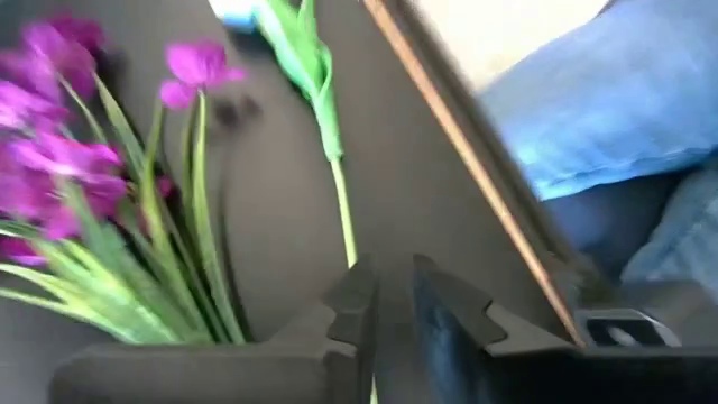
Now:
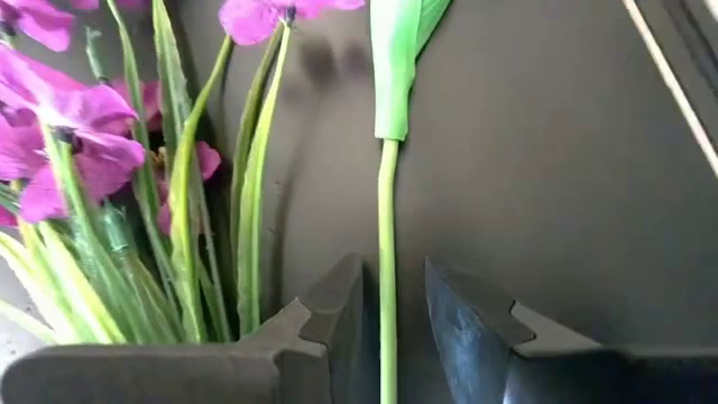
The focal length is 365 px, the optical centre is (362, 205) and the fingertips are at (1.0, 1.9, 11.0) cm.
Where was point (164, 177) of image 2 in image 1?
[135, 202]
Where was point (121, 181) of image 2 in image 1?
[103, 207]
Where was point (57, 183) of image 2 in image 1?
[72, 212]
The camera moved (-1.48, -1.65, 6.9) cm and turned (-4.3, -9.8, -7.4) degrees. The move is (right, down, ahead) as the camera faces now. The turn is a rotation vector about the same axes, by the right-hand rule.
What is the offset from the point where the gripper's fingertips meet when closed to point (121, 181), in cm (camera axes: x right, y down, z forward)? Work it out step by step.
Same point in image 1: (103, 207)
Lens distortion: small
Corrected for the turn = (103, 207) rotated by (4.3, 9.8, 7.4) degrees = (190, 154)
Disparity in x = 190 − 121 = 69 px
Pixels from centre = 190 − 362 = -172 px
Depth = (focal length × move right − pixels from centre × move ahead) / disparity = (365 × (-1.48) − (-172) × 6.9) / 69 = (-540.2 − (-1186.8)) / 69 = 646.6 / 69 = 9.4 cm
Right of the camera = (x − centre x) × depth / focal length = (121 − 362) × 9.4 / 365 = -6.2 cm
Down from the camera = (y − centre y) × depth / focal length = (181 − 205) × 9.4 / 365 = -0.6 cm
Offset = (right, down, depth) − fingertips = (-6.2, -0.6, 9.4) − (1.0, 1.9, 11.0) = (-7.2, -2.5, -1.6) cm
If I closed now, would that point be between the fingertips? no
